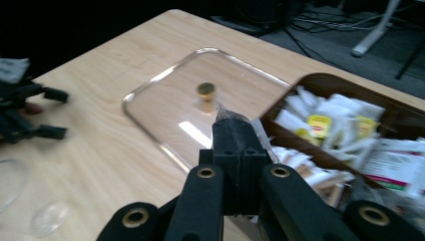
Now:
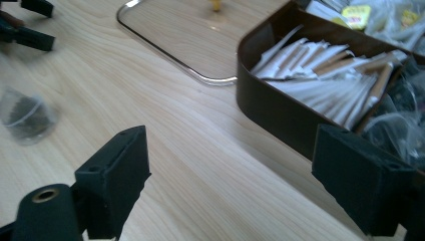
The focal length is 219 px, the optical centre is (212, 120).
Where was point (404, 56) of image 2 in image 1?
[350, 177]
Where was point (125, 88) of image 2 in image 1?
[125, 180]
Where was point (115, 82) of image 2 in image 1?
[117, 173]
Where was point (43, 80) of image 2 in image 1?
[57, 168]
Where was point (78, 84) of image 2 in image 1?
[86, 174]
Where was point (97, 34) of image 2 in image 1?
[105, 121]
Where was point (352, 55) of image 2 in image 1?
[313, 166]
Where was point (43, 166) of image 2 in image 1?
out of view
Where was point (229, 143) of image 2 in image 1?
out of view
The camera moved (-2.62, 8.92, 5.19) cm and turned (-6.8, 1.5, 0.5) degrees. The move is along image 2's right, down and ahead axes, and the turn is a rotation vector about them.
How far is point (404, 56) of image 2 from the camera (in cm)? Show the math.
In image 1: (350, 177)
Lens distortion: small
With the camera's turn undone = (350, 177) rotated by (6.8, -1.5, -0.5) degrees = (339, 148)
Parallax in y = 148 - 56 = 92 px
Pixels from centre = 148 - 120 = 28 px
Depth = (focal length · move down - pixels from centre · move ahead) / parallax = (219 · 8.92 - 28 · 5.19) / 92 = (1953.48 - 145.32) / 92 = 1808.16 / 92 = 19.7 cm
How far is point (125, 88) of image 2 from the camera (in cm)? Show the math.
In image 1: (125, 180)
Lens distortion: small
With the camera's turn undone = (125, 180) rotated by (6.8, -1.5, -0.5) degrees = (121, 154)
Parallax in y = 154 - 88 = 66 px
Pixels from centre = 154 - 120 = 34 px
Depth = (focal length · move down - pixels from centre · move ahead) / parallax = (219 · 8.92 - 34 · 5.19) / 66 = (1953.48 - 176.46) / 66 = 1777.02 / 66 = 26.9 cm
